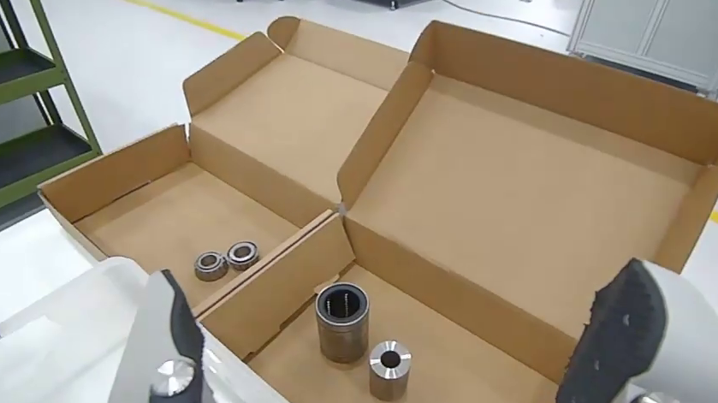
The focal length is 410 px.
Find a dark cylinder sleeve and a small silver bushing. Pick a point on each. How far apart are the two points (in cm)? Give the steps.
Dark cylinder sleeve: pixel (342, 323), depth ≈ 36.9 cm
Small silver bushing: pixel (392, 373), depth ≈ 35.8 cm
Gap across the image ≈ 6.1 cm
Depth gap = 36.9 - 35.8 = 1.1 cm
Straight-line distance = √(gap across the image² + depth gap²) = √(6.1² + 1.1²) = 6.2 cm
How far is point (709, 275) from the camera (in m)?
1.369
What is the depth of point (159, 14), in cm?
285.2
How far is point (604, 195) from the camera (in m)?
0.388
